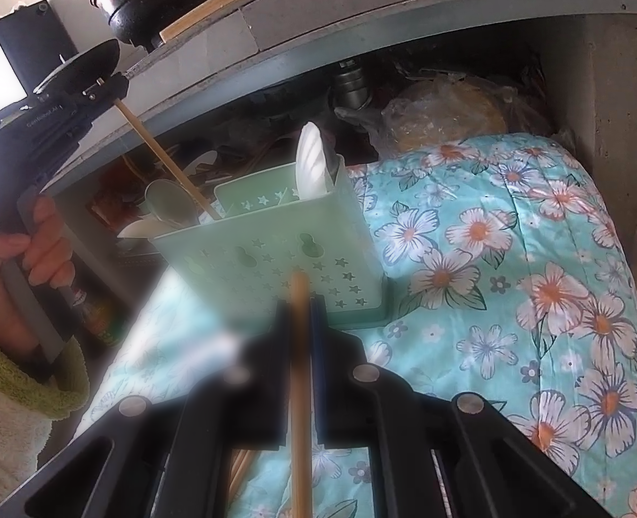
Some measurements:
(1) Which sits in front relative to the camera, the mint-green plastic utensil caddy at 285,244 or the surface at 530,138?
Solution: the mint-green plastic utensil caddy at 285,244
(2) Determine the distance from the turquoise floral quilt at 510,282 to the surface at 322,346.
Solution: ~221 mm
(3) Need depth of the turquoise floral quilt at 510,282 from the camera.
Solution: ~248 mm
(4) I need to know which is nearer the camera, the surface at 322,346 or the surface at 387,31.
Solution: the surface at 322,346
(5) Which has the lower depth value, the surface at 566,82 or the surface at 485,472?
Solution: the surface at 485,472
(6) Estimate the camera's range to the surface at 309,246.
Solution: ~244 mm
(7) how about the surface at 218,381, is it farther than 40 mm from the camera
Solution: yes
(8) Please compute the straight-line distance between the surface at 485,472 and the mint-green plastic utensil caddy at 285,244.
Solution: ~212 mm
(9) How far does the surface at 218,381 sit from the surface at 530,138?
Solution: ~456 mm
